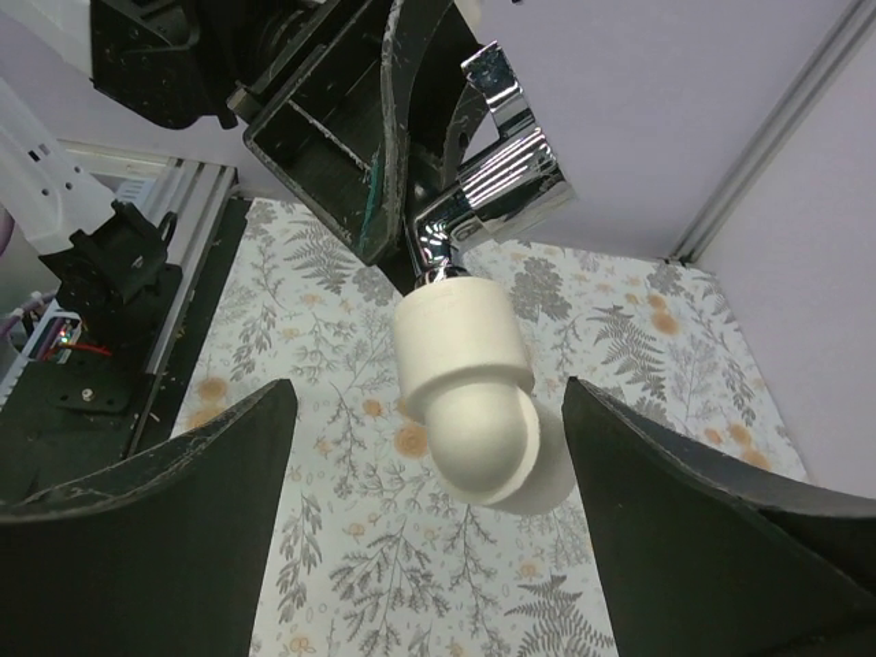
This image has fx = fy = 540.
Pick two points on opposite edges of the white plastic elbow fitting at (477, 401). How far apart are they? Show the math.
Actual span ~ 3.0 cm
Endpoints: (425, 424), (533, 378)
Apparent span = sqrt((533 - 425)**2 + (424 - 378)**2) = 117 px
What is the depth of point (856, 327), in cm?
59.6
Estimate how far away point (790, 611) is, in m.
0.060
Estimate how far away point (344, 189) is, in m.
0.190
